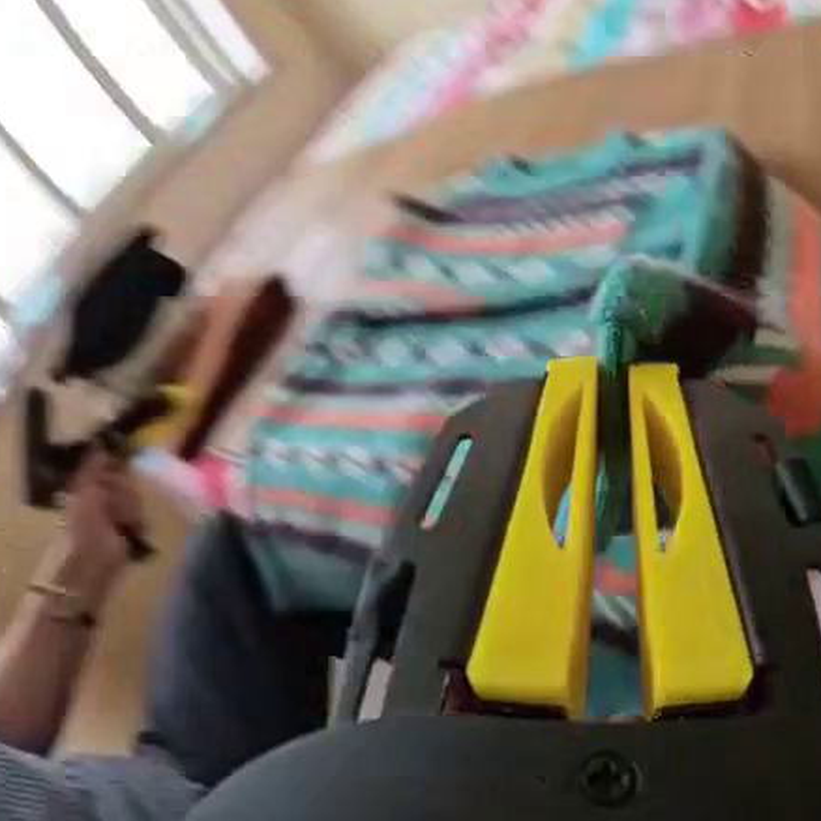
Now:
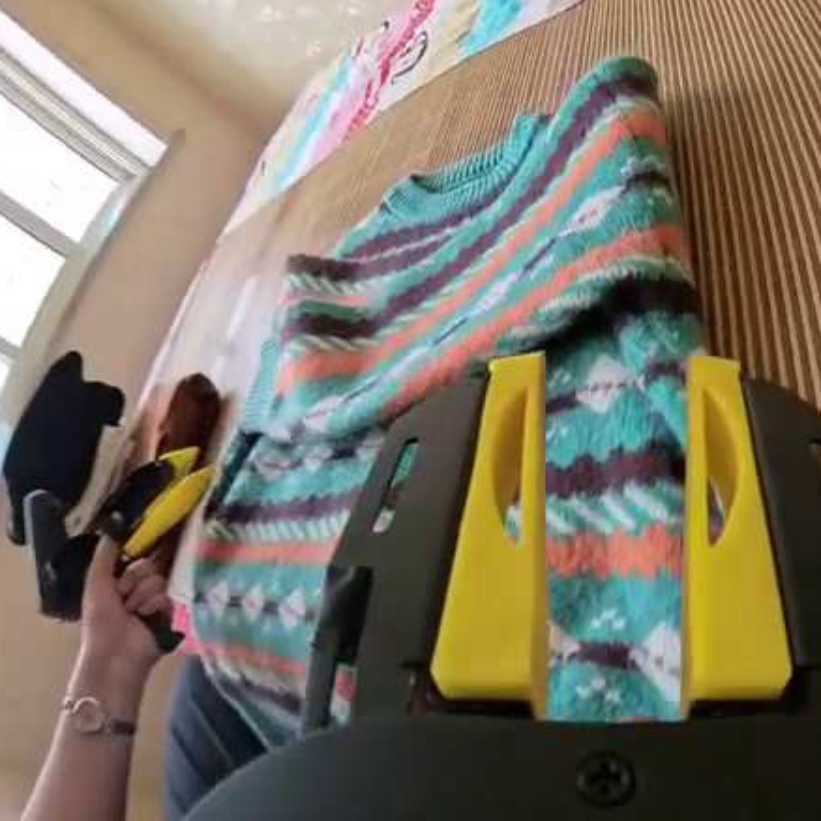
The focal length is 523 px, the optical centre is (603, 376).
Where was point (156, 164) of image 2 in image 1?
[255, 83]
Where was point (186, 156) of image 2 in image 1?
[281, 83]
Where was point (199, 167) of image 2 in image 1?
[289, 97]
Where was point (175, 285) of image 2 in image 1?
[240, 196]
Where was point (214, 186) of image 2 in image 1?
[298, 115]
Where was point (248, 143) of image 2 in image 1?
[337, 86]
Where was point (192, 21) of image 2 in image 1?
out of view
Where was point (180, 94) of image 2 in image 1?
[286, 22]
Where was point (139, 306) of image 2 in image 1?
[203, 206]
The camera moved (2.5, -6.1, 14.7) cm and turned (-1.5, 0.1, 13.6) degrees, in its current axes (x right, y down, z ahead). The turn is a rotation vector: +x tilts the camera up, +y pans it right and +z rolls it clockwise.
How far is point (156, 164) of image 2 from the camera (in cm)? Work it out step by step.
Match in image 1: (255, 83)
Lens distortion: too large to triangulate
Depth ≈ 156.1 cm
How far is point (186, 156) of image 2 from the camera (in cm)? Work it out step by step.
Match in image 1: (281, 83)
Lens distortion: too large to triangulate
Depth ≈ 165.8 cm
